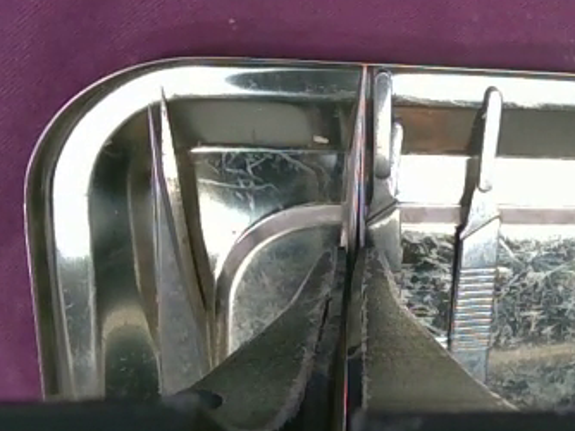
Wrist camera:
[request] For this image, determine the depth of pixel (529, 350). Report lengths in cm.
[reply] Around 16.8 cm.
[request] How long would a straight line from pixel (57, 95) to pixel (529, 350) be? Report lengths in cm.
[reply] Around 12.6 cm.
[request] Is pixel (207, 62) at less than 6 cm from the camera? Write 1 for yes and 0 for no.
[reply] 0
